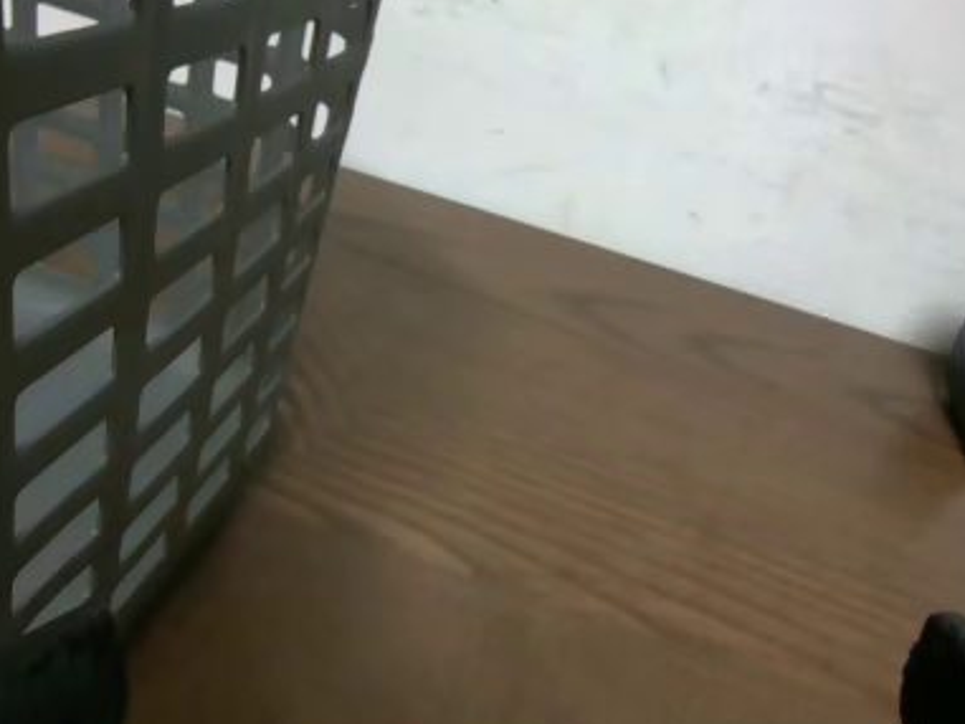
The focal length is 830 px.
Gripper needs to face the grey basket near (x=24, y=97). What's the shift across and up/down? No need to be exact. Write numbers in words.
left sixty-four millimetres / up fifty-seven millimetres
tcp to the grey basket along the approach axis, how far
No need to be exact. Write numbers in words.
forty-two millimetres
